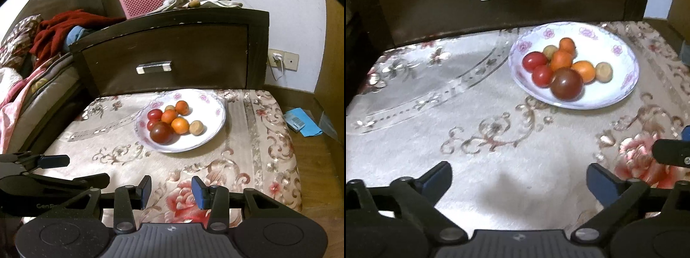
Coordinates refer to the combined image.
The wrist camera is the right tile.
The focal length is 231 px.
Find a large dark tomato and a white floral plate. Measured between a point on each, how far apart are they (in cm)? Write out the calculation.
Large dark tomato: at (566, 83), depth ≈ 26.4 cm
White floral plate: at (619, 88), depth ≈ 28.2 cm
Gap across the image ≈ 7.7 cm
Depth gap = 28.2 − 26.4 = 1.8 cm
Total distance = √(gap across the image² + depth gap²) = √(7.7² + 1.8²) = 7.9 cm
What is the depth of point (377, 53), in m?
0.382
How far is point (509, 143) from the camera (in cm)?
26.3
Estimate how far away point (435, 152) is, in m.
0.256
